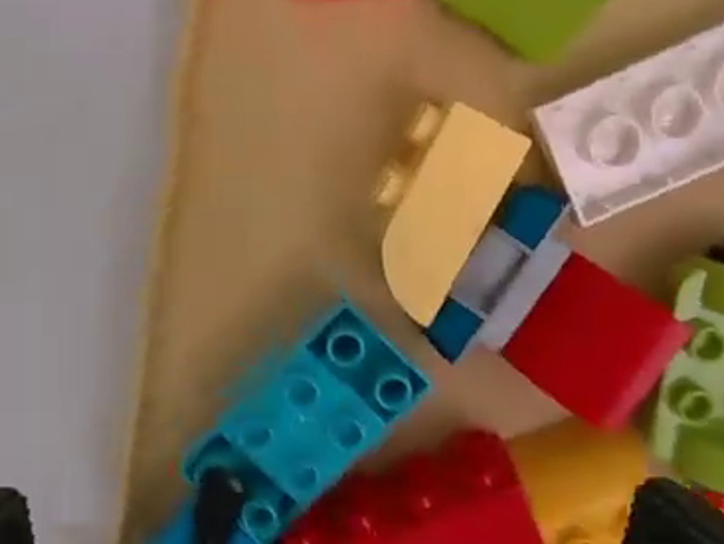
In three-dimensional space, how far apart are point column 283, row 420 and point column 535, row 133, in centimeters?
About 9.8 centimeters.
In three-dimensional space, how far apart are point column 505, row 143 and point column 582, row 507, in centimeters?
About 9.9 centimeters.
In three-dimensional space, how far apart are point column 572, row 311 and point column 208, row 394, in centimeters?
About 10.2 centimeters.
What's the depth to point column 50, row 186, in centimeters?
About 20.7 centimeters.
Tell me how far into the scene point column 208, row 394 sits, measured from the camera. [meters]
About 0.219 meters.
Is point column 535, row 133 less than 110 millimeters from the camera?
No.
